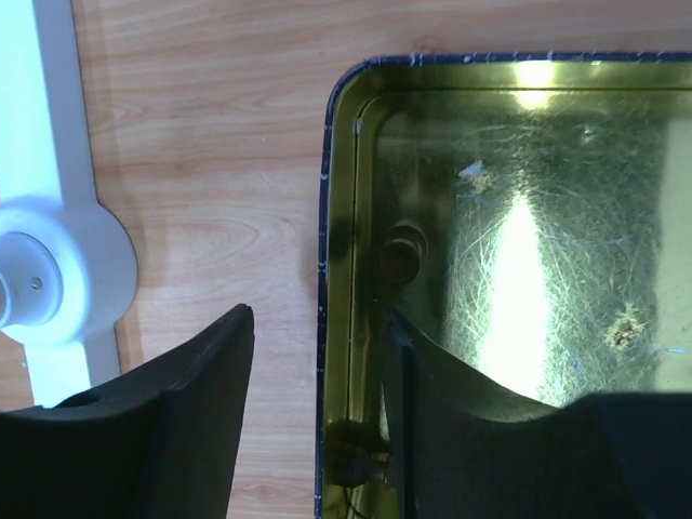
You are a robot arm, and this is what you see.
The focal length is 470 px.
> Next: pixel (670, 346) or pixel (651, 422), which is closer to the camera?
Should be pixel (651, 422).
> Estimate how far from the lens pixel (356, 467) is. Roughly is fine.
The camera is 175 millimeters from pixel (356, 467).
> Guess how far pixel (368, 27) is from the lens. Roughly is fine.
Close to 158 millimeters.
